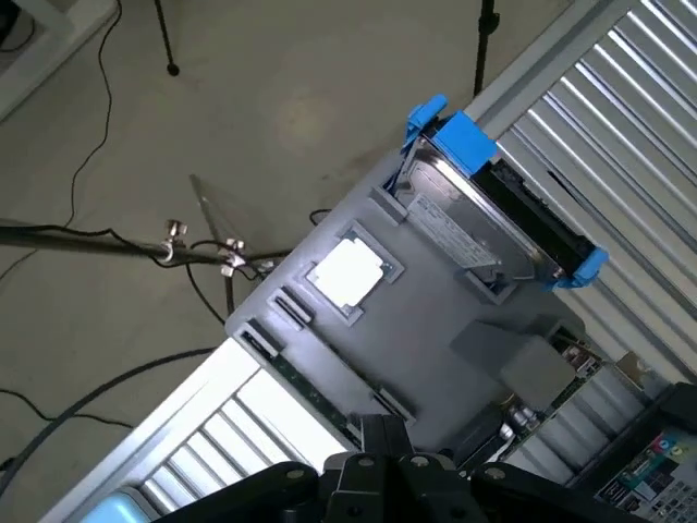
What distance is there between the grey parts tray at x=437, y=328 and the blue caddy at x=494, y=206?
Options: 9 centimeters | 16 centimeters
-> 16 centimeters
Tell me which of the grey parts tray at x=437, y=328 and the blue caddy at x=494, y=206 sits nearer to the lens.
Options: the grey parts tray | the blue caddy
-> the blue caddy
From where the camera stands, is the surface at x=257, y=445 or the surface at x=223, y=51 closer?
Options: the surface at x=223, y=51 | the surface at x=257, y=445
-> the surface at x=257, y=445
